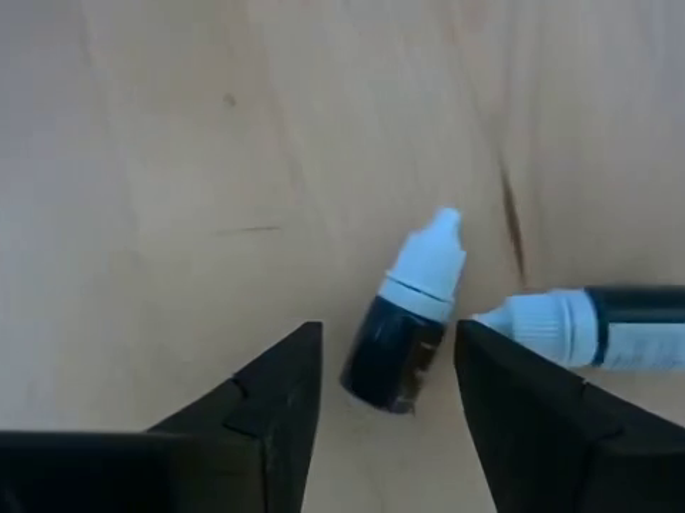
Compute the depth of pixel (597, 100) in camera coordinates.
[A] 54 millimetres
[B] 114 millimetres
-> [B]
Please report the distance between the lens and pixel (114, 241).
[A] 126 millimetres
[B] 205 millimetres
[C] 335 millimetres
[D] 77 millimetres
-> [A]
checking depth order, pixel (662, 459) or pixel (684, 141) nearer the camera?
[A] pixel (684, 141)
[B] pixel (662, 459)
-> [B]
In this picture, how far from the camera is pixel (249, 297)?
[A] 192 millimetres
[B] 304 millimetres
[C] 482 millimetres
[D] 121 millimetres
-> [D]
